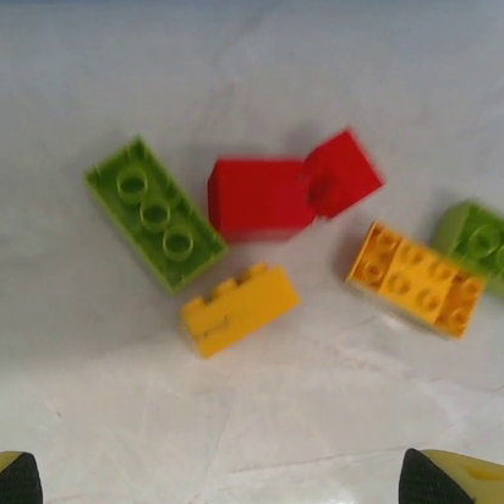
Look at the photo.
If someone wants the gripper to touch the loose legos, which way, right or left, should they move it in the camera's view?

Right

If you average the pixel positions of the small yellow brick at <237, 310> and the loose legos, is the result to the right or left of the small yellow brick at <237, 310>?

Right

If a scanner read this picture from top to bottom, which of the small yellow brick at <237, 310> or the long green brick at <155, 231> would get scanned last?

The small yellow brick

